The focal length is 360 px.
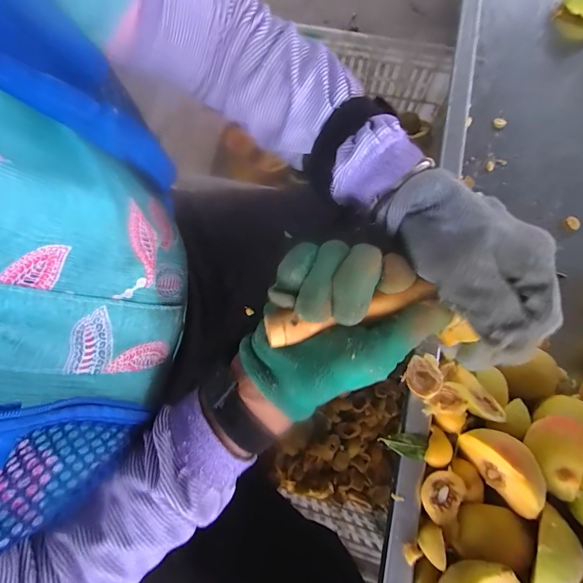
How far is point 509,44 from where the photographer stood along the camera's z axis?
0.476m

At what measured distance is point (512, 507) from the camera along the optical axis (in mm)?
271

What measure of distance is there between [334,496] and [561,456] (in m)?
0.439

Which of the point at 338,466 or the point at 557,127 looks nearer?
the point at 557,127

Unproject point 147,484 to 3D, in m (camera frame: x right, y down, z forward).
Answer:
(-0.088, 0.118, 0.219)

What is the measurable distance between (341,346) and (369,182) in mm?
111

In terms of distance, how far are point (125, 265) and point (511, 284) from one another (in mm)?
225

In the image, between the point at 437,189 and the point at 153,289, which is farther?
the point at 153,289

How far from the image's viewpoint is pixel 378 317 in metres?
0.215

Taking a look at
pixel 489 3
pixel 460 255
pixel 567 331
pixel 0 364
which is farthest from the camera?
pixel 489 3

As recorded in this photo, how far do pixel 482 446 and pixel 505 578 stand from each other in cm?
8.2

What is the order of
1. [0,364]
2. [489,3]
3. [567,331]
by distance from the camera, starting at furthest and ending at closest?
[489,3], [567,331], [0,364]

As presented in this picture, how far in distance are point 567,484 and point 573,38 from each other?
1.884ft

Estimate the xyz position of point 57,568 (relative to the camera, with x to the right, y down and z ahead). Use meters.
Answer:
(-0.136, 0.161, 0.207)

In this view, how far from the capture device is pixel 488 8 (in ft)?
1.612

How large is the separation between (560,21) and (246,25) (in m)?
0.513

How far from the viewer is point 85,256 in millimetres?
199

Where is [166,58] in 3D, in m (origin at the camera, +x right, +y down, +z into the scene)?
(-0.090, -0.168, 0.258)

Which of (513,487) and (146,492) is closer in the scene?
(146,492)

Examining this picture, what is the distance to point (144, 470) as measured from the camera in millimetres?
225

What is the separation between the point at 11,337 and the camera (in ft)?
0.549

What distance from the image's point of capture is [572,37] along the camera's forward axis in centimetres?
49.2

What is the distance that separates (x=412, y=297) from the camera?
0.218 m
